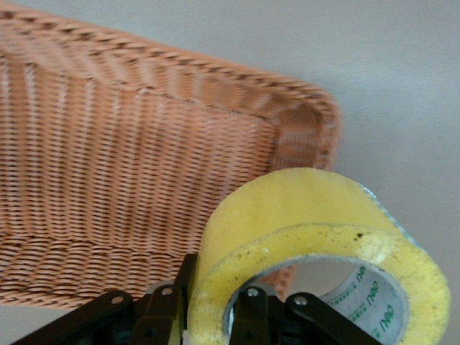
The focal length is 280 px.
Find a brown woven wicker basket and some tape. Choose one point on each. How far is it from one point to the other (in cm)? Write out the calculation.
Brown woven wicker basket: at (130, 133), depth ≈ 26.6 cm
Tape: at (297, 215), depth ≈ 10.5 cm
Gap in the image plane ≈ 13.4 cm
Depth gap = 26.6 - 10.5 = 16.1 cm
Straight-line distance = √(gap in the image plane² + depth gap²) = √(13.4² + 16.1²) = 20.9 cm
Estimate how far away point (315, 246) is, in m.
0.101
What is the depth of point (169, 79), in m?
0.225
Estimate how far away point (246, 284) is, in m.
0.110
